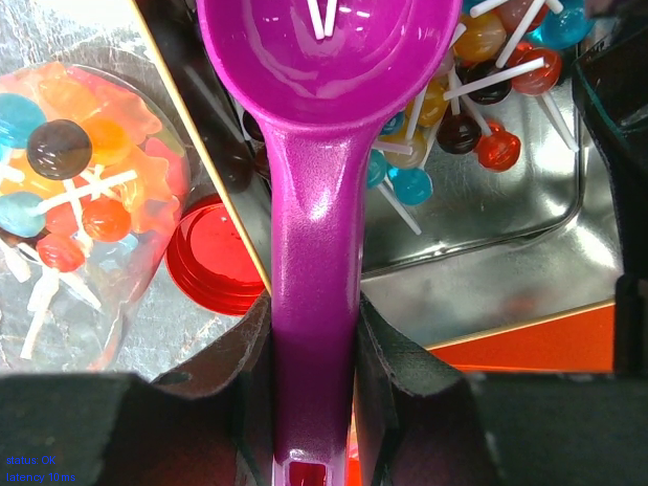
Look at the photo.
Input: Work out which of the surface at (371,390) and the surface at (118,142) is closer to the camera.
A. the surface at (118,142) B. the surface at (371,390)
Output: B. the surface at (371,390)
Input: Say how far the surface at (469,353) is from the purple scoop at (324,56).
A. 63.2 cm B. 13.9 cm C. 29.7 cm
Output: B. 13.9 cm
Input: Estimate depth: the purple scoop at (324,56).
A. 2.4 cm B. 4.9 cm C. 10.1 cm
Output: C. 10.1 cm
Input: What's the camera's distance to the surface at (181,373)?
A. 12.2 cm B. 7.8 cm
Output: B. 7.8 cm
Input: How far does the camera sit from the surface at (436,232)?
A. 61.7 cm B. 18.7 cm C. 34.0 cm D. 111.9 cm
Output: B. 18.7 cm
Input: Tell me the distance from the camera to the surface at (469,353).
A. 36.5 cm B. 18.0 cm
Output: B. 18.0 cm
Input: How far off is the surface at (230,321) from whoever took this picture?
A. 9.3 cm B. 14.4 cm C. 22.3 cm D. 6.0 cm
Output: C. 22.3 cm
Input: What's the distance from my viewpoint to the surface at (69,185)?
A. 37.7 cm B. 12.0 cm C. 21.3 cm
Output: B. 12.0 cm
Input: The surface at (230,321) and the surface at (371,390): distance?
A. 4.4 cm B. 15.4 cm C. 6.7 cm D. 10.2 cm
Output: B. 15.4 cm
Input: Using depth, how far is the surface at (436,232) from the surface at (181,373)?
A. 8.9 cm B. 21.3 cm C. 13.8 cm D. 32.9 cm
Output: C. 13.8 cm
